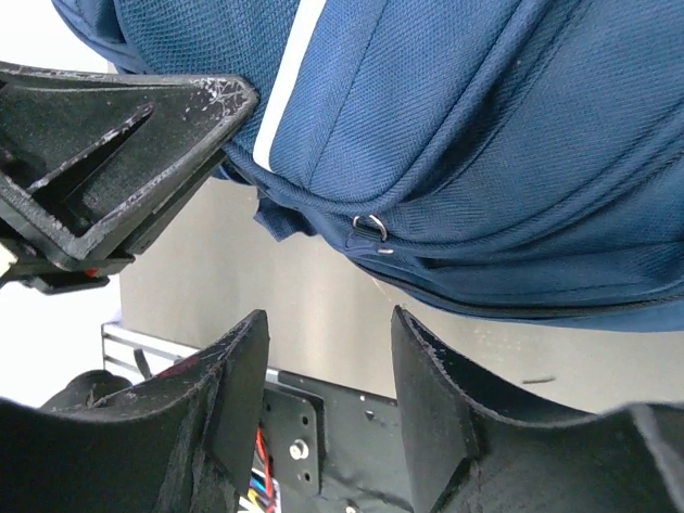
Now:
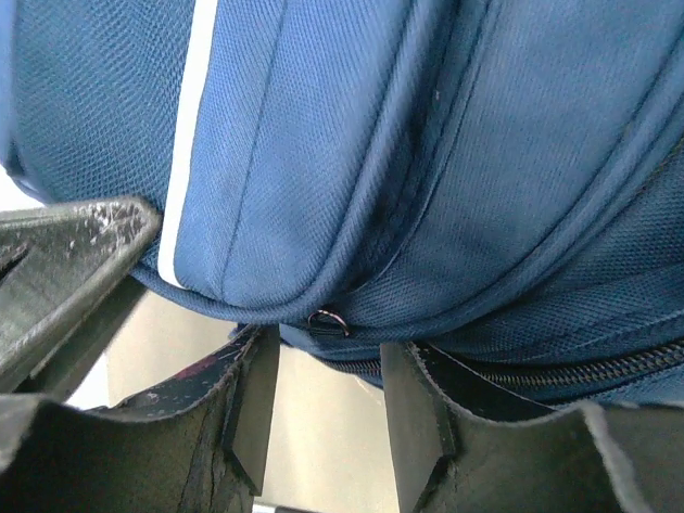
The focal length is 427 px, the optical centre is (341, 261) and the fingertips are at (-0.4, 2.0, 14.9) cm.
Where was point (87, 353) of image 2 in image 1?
[173, 206]
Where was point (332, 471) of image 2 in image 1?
[335, 344]
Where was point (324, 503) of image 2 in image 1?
[323, 368]
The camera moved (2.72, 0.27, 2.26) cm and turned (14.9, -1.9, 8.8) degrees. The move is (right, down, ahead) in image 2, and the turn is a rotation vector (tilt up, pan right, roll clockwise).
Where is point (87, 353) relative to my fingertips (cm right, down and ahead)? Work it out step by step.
Same point in image 1: (173, 206)
Lens distortion: small
Corrected for the turn = (173, 206) rotated by (-14.9, 1.9, -8.8) degrees = (190, 343)
Parallax in x = 190 - 87 = 103 px
Pixels from centre = 190 - 341 = -151 px
Depth = (focal length * move right - pixels from centre * move ahead) / parallax = (427 * 2.72 - (-151) * 2.26) / 103 = (1161.44 - (-341.26)) / 103 = 1502.7 / 103 = 14.6 cm
Right of the camera = (x - centre x) * depth / focal length = (87 - 341) * 14.6 / 427 = -8.7 cm
Down from the camera = (y - centre y) * depth / focal length = (353 - 261) * 14.6 / 427 = 3.1 cm
From the fingertips = (right, down, depth) - fingertips = (-8.7, 3.1, 14.6) - (-0.4, 2.0, 14.9) = (-8.3, 1.1, -0.3) cm
Is that point where the fingertips would close? no
